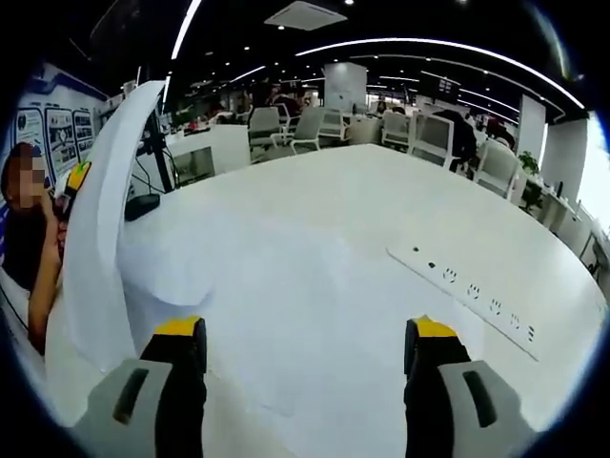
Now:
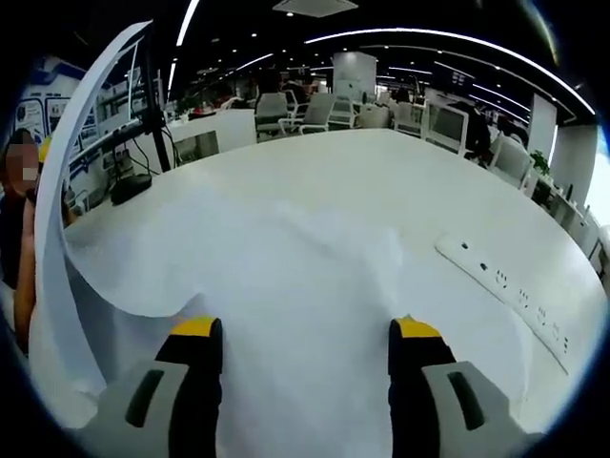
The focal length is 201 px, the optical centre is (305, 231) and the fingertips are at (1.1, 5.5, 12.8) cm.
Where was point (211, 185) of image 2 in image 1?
[212, 205]
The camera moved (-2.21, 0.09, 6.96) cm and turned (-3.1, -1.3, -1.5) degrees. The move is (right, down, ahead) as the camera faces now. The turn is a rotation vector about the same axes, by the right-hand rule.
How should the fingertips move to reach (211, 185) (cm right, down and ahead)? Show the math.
In image 1: (212, 205)
Lens distortion: small
With the camera's turn undone = (212, 205) rotated by (3.1, 1.3, 1.5) degrees = (218, 192)
Shift in x = 218 − 211 = 7 px, too small to triangulate
Depth ≈ 28.7 cm
Right of the camera ≈ -14.9 cm
Down from the camera ≈ -7.3 cm
Offset = (right, down, depth) − fingertips = (-14.9, -7.3, 28.7) − (1.1, 5.5, 12.8) = (-16.0, -12.8, 15.9) cm
If I closed now, would that point be between the fingertips? no
